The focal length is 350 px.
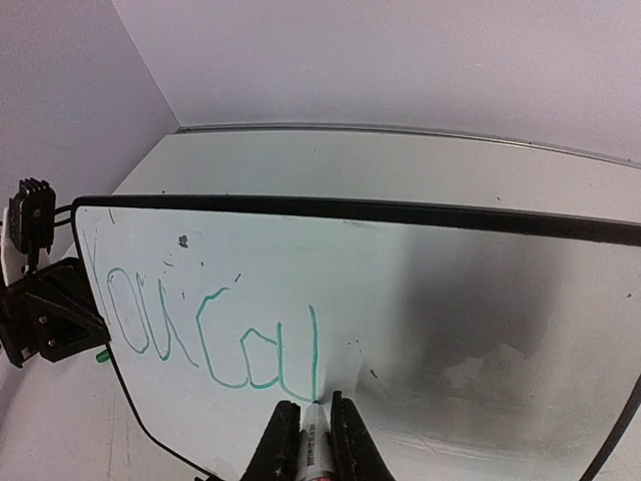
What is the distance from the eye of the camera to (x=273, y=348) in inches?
5.23

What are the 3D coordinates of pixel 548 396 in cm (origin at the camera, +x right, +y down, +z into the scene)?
(7.6, 4.9, 8.5)

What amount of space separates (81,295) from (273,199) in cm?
20.2

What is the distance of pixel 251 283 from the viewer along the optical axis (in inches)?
5.02

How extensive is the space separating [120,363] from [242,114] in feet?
1.682

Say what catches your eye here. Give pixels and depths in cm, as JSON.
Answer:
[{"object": "marker", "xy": [314, 446], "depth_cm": 7.2}]

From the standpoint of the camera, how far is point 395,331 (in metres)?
0.105

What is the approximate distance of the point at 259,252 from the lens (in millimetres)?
121

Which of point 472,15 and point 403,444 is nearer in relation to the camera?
point 403,444

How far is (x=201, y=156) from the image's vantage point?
55.9 cm

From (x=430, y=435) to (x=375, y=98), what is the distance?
1.489ft

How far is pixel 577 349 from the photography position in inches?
3.06

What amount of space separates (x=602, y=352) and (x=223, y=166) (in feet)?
1.693

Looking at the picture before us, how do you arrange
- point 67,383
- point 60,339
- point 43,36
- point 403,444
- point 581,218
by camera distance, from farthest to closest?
point 43,36, point 67,383, point 60,339, point 403,444, point 581,218

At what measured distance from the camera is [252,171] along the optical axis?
1.574ft

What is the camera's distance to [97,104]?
533mm

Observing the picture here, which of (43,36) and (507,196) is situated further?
(43,36)

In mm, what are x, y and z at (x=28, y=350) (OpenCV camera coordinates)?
(-232, 88, 205)
